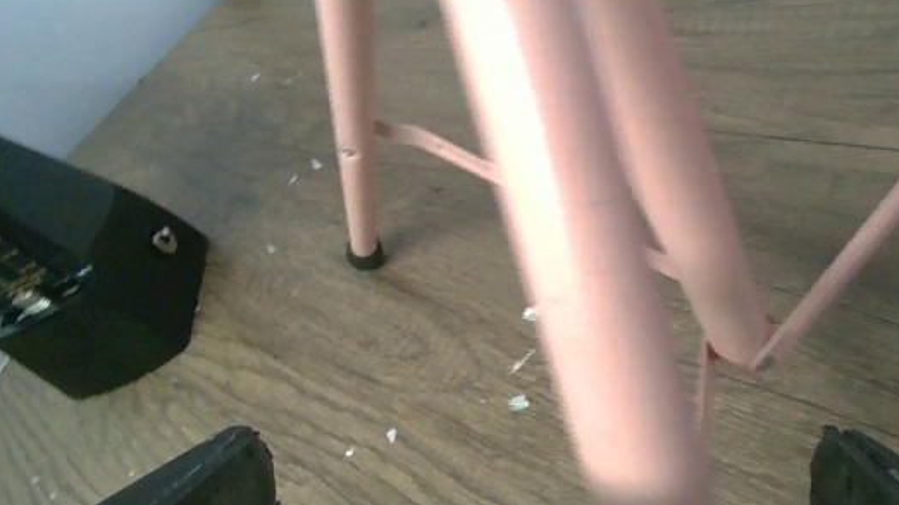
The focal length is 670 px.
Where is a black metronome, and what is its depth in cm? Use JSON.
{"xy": [93, 271], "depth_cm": 37.4}
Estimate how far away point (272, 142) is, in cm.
51.5
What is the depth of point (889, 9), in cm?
33.1
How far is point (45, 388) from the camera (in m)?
0.446
